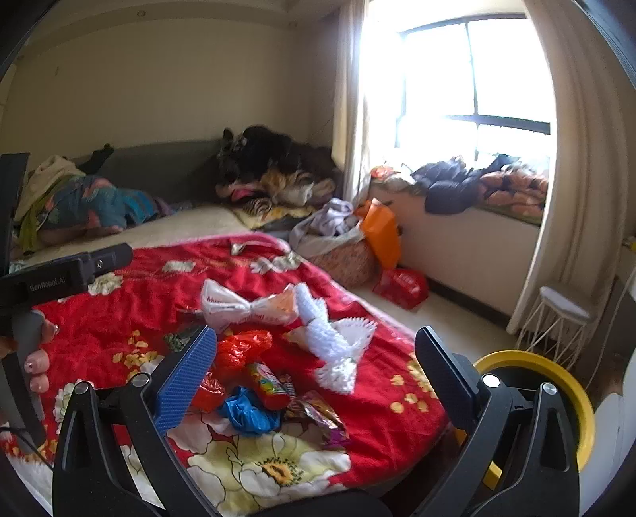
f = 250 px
Q: Compare the depth of the spot at pixel x=299, y=94 and the spot at pixel x=359, y=70. Which is farther? Answer in JSON.
A: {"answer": "spot at pixel x=299, y=94"}
Q: At what distance from the camera does the spot at pixel x=192, y=132 appear? I need it in meters. Answer in JSON.
A: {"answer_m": 1.9}
Q: Distance of the spot at pixel x=179, y=215 from the lens? I need it in meters. Answer in JSON.
A: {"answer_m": 1.5}
Q: Compute the depth of the spot at pixel x=384, y=168 in camera coordinates. I need it in meters. Answer in JSON.
A: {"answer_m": 1.9}
